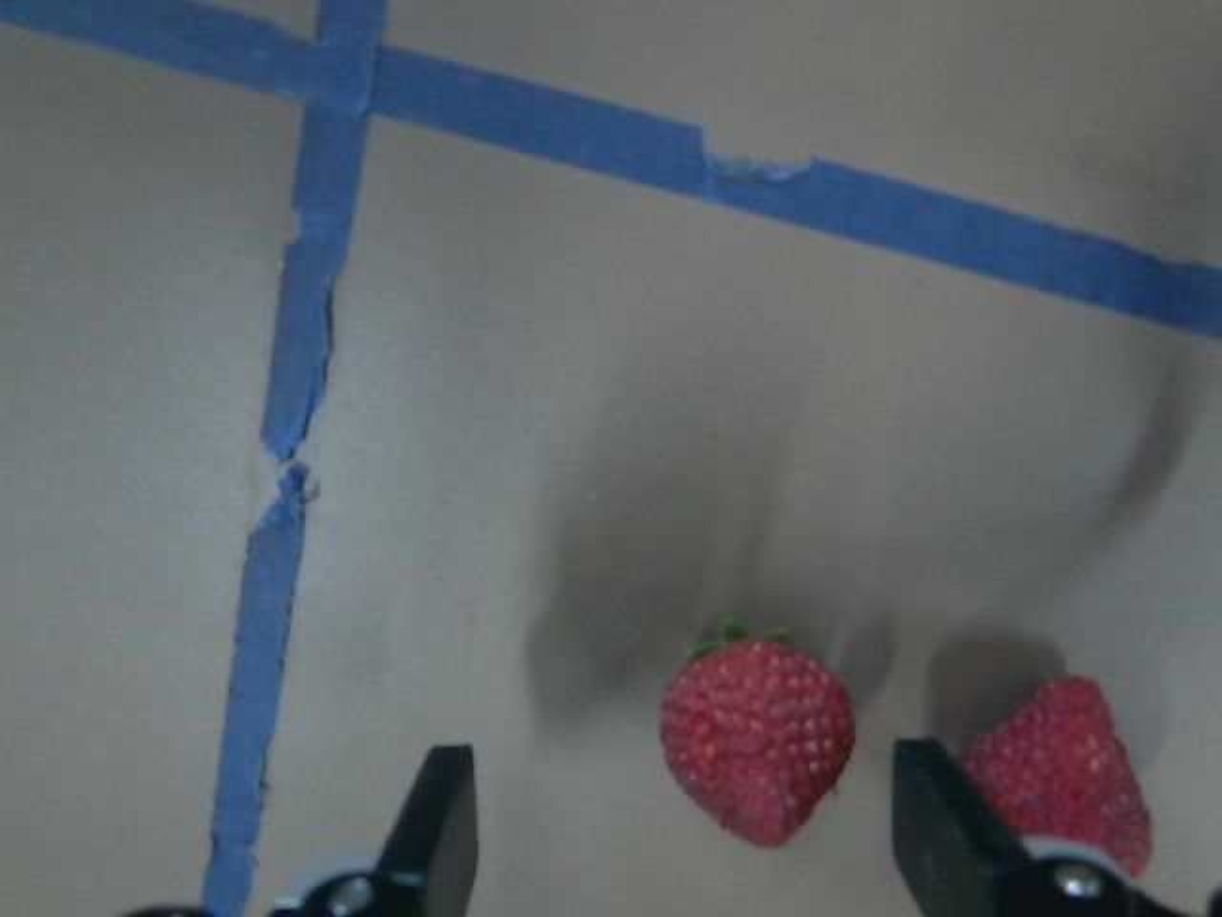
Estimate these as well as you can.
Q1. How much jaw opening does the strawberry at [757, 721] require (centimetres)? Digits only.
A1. 2.8

